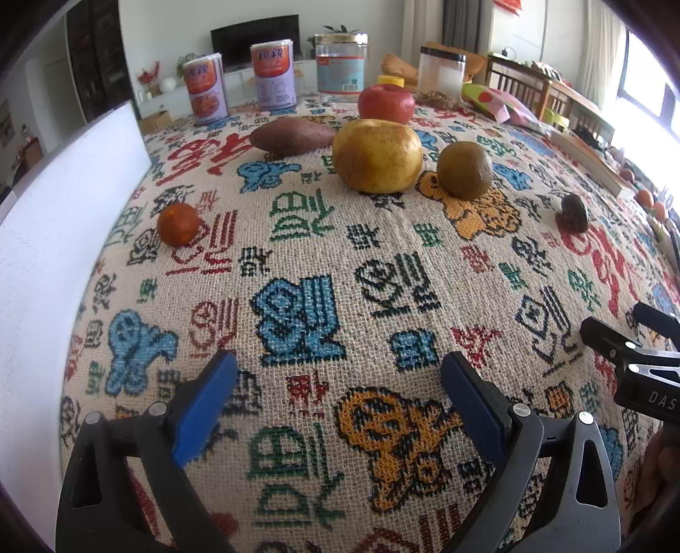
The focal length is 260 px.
### Estimate the distance between the camera and pixel (287, 271).
14.5 cm

### Relative to pixel (408, 431), how far back does pixel (301, 198) sit?
9.3 cm

### Tell me the distance from the camera to pixel (191, 274).
14.4 cm

### Depth estimate for pixel (160, 129), please.
36.9 cm

### How much distance separates the camera from pixel (423, 318)?
12.4 cm

### Camera-to-pixel (537, 383) range?
9.8 cm

